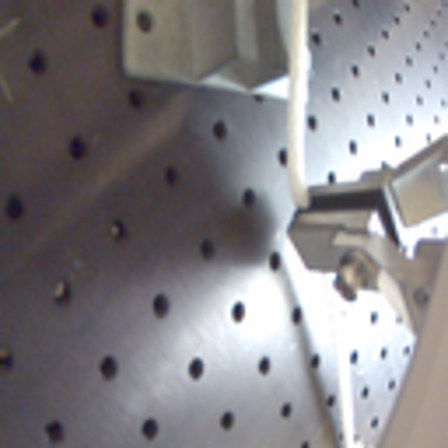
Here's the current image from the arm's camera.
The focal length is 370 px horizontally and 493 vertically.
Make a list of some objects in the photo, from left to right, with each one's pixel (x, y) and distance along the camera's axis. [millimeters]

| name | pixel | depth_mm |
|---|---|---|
| white cable | [299, 75] | 120 |
| white cable | [337, 323] | 176 |

